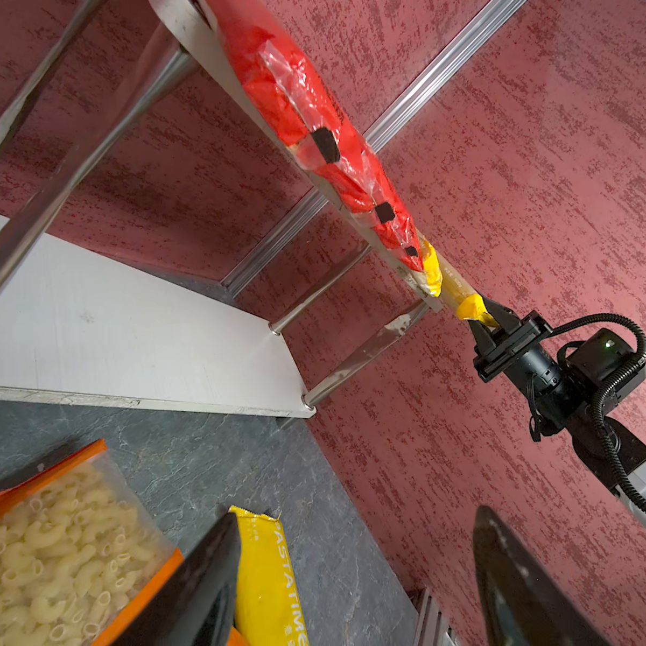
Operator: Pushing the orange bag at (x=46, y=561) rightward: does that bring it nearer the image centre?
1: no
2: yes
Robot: 2
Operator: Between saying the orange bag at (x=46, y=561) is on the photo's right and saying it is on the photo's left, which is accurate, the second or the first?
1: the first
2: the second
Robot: 2
